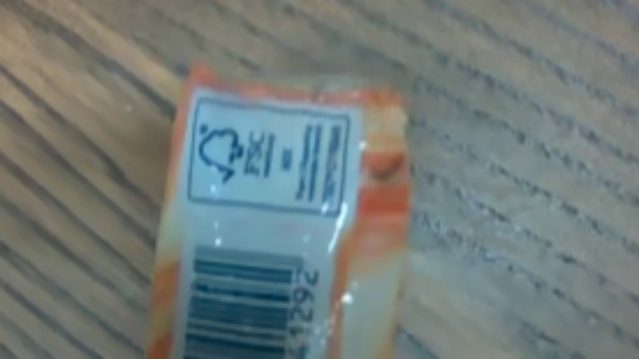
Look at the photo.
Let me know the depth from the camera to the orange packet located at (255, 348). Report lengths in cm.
7.5 cm

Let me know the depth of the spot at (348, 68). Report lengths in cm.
13.1 cm

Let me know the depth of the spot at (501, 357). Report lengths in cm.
12.8 cm

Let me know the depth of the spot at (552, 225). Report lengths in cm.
13.1 cm

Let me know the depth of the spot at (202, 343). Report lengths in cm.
7.4 cm

